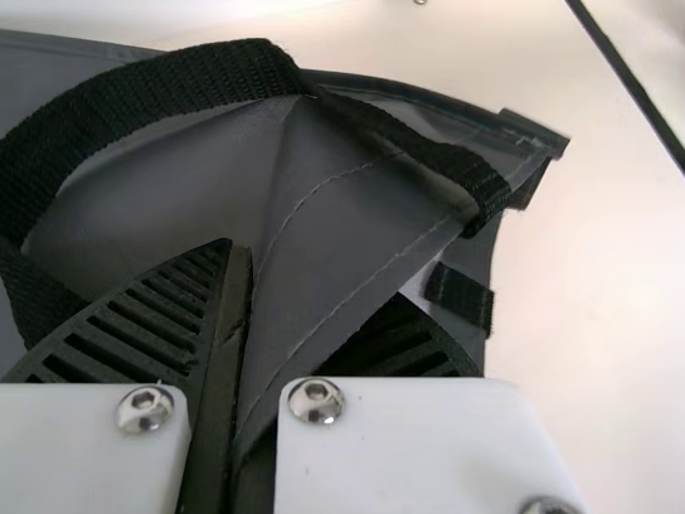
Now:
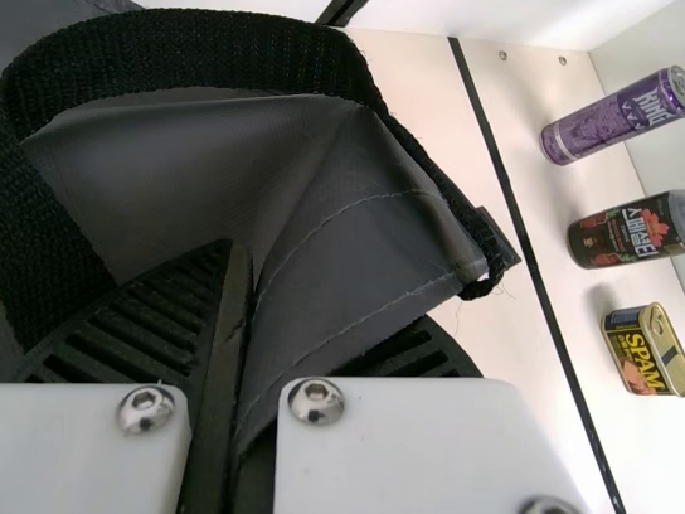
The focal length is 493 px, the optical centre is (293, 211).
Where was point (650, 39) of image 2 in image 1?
out of view
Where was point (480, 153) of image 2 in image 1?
[599, 70]
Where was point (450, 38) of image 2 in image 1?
out of view
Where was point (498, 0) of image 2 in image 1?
out of view
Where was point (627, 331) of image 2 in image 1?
out of view
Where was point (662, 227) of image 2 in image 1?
out of view
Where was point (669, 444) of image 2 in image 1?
out of view
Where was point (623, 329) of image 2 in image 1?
out of view
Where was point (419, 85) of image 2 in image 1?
[509, 18]
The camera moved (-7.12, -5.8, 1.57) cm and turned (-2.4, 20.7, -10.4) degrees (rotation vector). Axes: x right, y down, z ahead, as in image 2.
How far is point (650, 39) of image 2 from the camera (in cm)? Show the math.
In image 1: out of view, so can't triangulate
Depth ≈ 68.2 cm
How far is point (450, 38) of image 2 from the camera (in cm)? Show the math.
In image 1: out of view, so can't triangulate
Depth ≈ 59.4 cm
